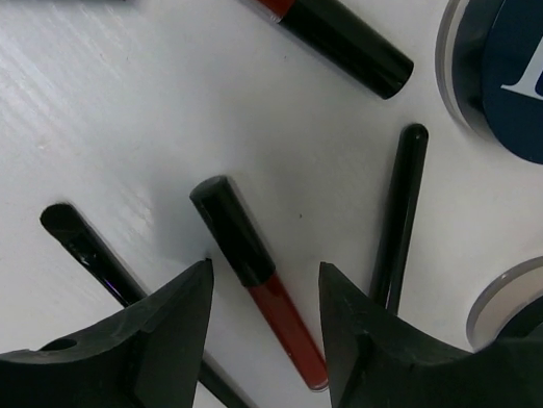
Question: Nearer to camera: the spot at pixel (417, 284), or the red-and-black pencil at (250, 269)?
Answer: red-and-black pencil at (250, 269)

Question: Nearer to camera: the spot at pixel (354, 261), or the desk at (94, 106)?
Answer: desk at (94, 106)

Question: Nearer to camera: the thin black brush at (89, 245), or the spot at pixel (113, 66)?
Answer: spot at pixel (113, 66)

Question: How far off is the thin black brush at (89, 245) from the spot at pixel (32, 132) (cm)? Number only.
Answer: 4.0

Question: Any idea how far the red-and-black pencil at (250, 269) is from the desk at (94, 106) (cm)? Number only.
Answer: 7.0

